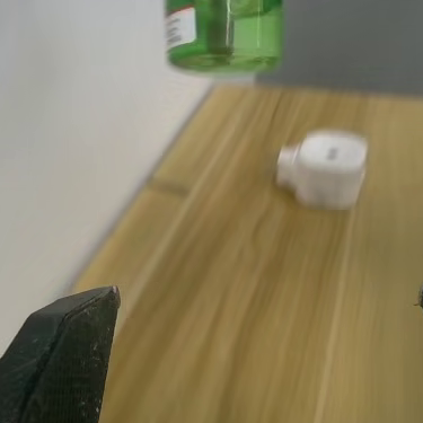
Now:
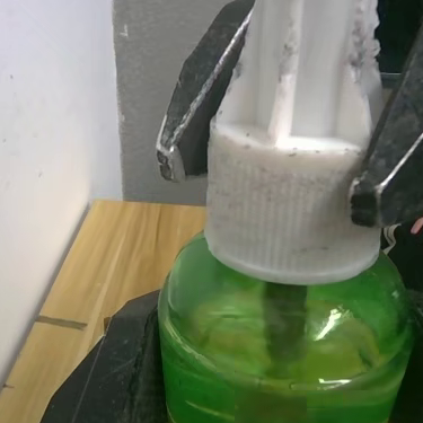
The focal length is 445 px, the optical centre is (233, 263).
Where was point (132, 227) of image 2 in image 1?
[249, 110]
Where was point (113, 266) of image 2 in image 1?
[224, 144]
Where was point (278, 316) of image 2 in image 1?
out of view
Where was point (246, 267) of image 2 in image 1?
out of view
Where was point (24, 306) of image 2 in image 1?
[135, 169]
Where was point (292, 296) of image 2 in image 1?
out of view
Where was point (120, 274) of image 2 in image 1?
[229, 151]
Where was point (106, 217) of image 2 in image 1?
[225, 100]
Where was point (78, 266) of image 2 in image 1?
[191, 142]
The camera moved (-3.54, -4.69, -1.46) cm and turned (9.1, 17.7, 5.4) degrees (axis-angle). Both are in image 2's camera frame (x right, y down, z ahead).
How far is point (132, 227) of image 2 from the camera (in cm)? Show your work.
Match in image 1: (249, 110)
Lens distortion: small
With the camera's turn undone = (249, 110) rotated by (-9.1, -17.7, -5.4) degrees = (99, 187)
Disparity in y = 187 - 227 = -40 px
Pixels from centre = 187 - 263 = -76 px
Depth = (focal length * move down - pixels from centre * move ahead) / disparity = (445 * (-4.69) - (-76) * (-1.46)) / (-40) = (-2087.05 - 110.96) / (-40) = -2198.01 / (-40) = 55.0 cm
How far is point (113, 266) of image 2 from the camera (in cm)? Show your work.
Match in image 1: (224, 144)
Lens distortion: small
With the camera's turn undone = (224, 144) rotated by (-9.1, -17.7, -5.4) degrees = (75, 221)
Disparity in y = 221 - 266 = -45 px
Pixels from centre = 221 - 263 = -42 px
Depth = (focal length * move down - pixels from centre * move ahead) / disparity = (445 * (-4.69) - (-42) * (-1.46)) / (-45) = (-2087.05 - 61.32) / (-45) = -2148.37 / (-45) = 47.7 cm
